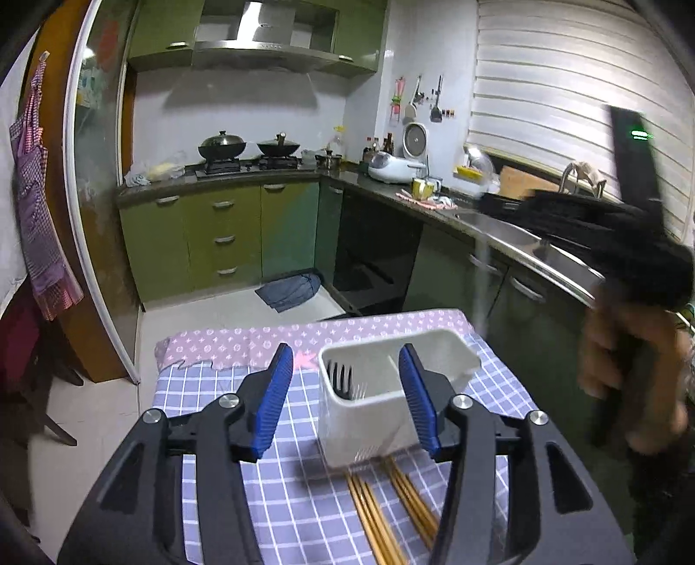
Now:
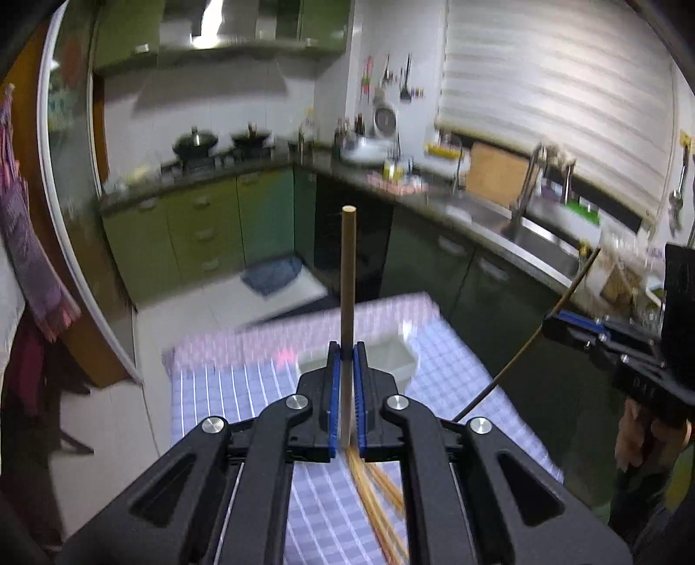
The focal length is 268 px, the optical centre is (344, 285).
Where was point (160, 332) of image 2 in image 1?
[164, 334]
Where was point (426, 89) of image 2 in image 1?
[457, 110]
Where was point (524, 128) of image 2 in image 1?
[552, 151]
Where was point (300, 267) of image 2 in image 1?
[318, 286]
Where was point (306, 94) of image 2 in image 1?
[336, 111]
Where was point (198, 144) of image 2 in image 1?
[225, 144]
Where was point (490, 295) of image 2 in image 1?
[521, 317]
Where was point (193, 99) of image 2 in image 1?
[224, 104]
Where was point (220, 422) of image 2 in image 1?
on the gripper
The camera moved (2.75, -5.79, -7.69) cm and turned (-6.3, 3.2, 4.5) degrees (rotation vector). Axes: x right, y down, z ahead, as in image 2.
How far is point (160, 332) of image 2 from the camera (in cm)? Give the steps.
Match in image 1: (164, 334)
Lens distortion: too large to triangulate
Depth by eye ≈ 138.1 cm
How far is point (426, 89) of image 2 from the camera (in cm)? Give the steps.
Match in image 1: (457, 110)
Lens distortion: too large to triangulate
Depth by eye ≈ 127.6 cm
